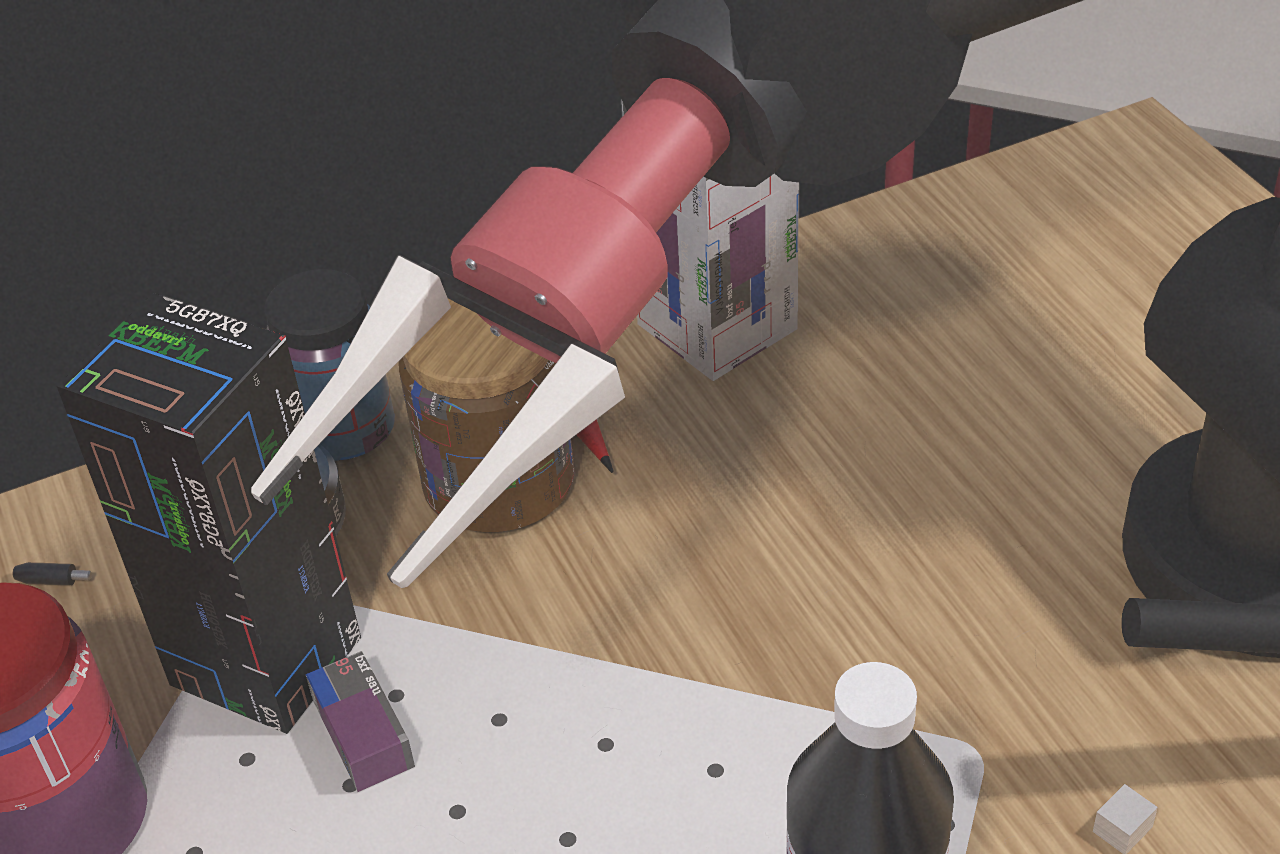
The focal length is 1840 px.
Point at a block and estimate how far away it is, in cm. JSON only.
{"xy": [1124, 819], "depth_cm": 85.9}
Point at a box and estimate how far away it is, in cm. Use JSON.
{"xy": [196, 515], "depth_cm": 83.4}
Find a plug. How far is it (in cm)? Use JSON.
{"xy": [49, 573], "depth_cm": 101.4}
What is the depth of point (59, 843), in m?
0.85
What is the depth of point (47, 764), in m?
0.82
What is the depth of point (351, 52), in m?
2.71
